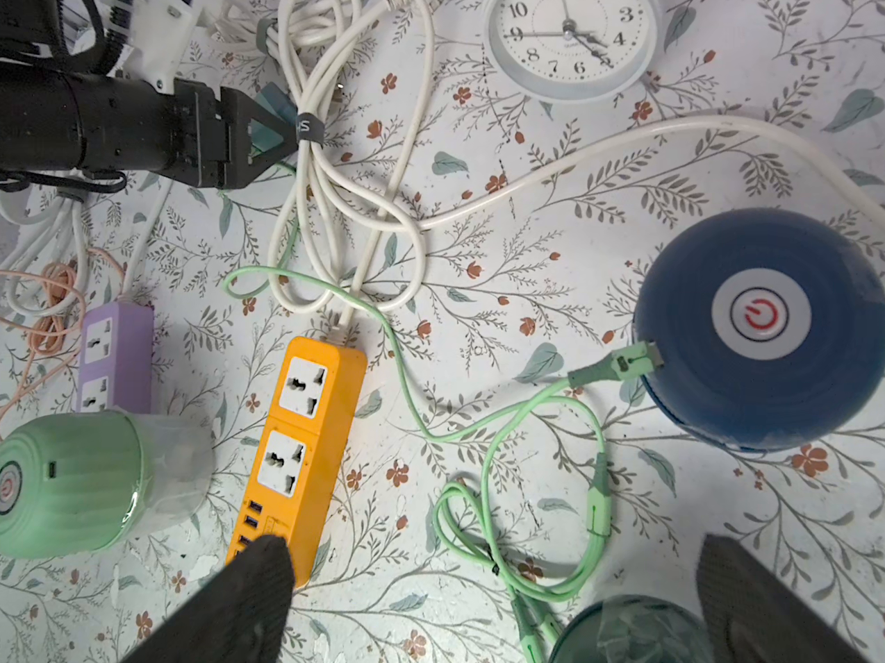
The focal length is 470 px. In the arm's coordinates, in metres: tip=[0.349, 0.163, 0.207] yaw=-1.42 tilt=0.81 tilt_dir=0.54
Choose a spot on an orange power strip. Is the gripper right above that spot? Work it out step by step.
Orange power strip: pixel (299, 455)
Going straight down, the gripper lands at: (622, 486)
Error right in the picture ≈ -0.212 m
Error up in the picture ≈ 0.013 m
Picture right, in the arm's axes = (cos(yaw), sin(yaw)) = (cos(-1.42), sin(-1.42)) = (0.150, -0.989)
Picture up, in the arm's axes = (-sin(yaw), cos(yaw)) = (0.989, 0.150)
Move = error right × picture right + error up × picture up = -0.212 × (0.150, -0.989) + 0.013 × (0.989, 0.150) = (-0.019, 0.212) m
Goal = tip + move = (0.349, 0.163) + (-0.019, 0.212) = (0.330, 0.375) m
Distance to move = √((-0.019)² + 0.212²) = 0.213 m
Lined up (within 0.02 m)? 0.213 ≥ 0.02, so no
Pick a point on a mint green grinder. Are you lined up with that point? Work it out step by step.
Mint green grinder: pixel (86, 478)
Going straight down, the gripper lands at: (622, 486)
Error right in the picture ≈ -0.319 m
Error up in the picture ≈ -0.001 m
Picture right, in the arm's axes = (cos(yaw), sin(yaw)) = (cos(-1.42), sin(-1.42)) = (0.150, -0.989)
Picture up, in the arm's axes = (-sin(yaw), cos(yaw)) = (0.989, 0.150)
Move = error right × picture right + error up × picture up = -0.319 × (0.150, -0.989) + (-0.001) × (0.989, 0.150) = (-0.049, 0.315) m
Goal = tip + move = (0.349, 0.163) + (-0.049, 0.315) = (0.300, 0.478) m
Distance to move = √((-0.049)² + 0.315²) = 0.319 m
Lined up (within 0.02 m)? 0.319 ≥ 0.02, so no
